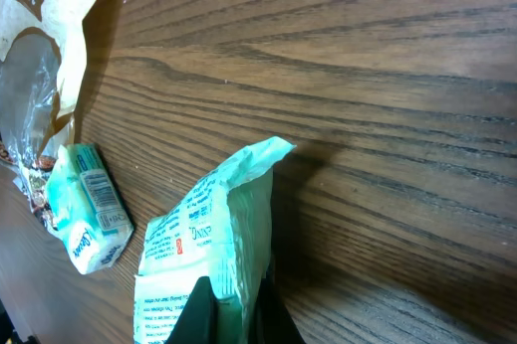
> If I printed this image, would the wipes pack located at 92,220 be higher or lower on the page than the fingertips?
In the image, the wipes pack located at 92,220 appears higher than the fingertips.
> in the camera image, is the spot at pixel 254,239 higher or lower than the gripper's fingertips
In the camera image, the spot at pixel 254,239 appears higher than the gripper's fingertips.
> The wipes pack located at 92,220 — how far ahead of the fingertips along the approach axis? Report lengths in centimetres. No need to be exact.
Estimated 9 centimetres.
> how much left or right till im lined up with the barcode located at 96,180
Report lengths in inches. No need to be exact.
4 inches to the left, more or less.
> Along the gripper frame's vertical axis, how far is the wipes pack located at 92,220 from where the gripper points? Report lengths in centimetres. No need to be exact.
It's 3 centimetres down.
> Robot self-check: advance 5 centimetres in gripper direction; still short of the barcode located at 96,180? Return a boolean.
True
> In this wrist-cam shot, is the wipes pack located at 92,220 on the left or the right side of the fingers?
Should be left.
